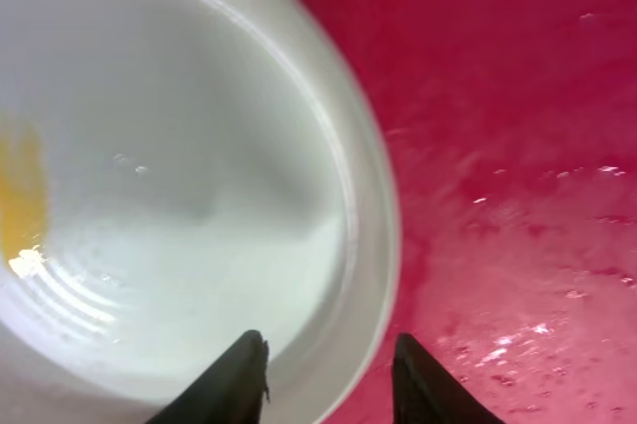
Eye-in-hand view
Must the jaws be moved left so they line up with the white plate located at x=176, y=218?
yes

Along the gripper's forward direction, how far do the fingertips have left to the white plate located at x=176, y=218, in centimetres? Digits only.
4.5

